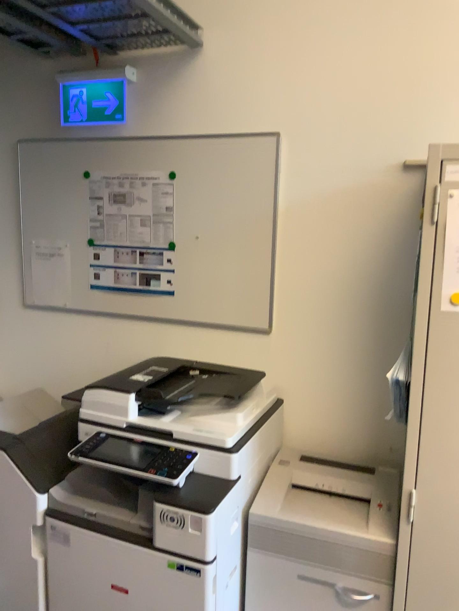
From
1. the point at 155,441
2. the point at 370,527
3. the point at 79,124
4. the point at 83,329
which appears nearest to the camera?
the point at 370,527

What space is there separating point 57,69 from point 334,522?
205cm

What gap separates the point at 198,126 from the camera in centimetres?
196

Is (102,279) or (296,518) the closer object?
(296,518)

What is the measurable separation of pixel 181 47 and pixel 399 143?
899mm

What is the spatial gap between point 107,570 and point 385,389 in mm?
1109

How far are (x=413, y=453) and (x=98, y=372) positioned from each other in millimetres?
1436

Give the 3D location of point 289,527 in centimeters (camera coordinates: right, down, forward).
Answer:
(18, 69, 153)

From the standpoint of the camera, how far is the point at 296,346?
1.96 m

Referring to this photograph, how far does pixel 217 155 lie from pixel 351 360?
927 millimetres

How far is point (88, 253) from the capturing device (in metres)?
2.21

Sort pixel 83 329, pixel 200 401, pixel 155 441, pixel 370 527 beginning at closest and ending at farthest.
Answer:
pixel 370 527 < pixel 155 441 < pixel 200 401 < pixel 83 329

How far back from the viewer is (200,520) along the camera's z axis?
4.58 ft

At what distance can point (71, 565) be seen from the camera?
1.60 metres

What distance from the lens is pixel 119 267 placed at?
7.11 feet

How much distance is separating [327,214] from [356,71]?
0.49 m

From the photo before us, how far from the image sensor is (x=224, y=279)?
6.59ft

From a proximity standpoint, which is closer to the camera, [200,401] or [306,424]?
[200,401]

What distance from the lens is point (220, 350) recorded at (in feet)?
6.82

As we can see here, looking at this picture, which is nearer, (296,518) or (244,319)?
(296,518)

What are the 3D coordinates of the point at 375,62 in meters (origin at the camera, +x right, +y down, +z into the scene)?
(0.50, -0.80, 1.71)

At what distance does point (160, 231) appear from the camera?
2070 mm

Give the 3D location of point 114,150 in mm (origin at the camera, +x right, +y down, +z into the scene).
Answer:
(-470, -614, 2098)
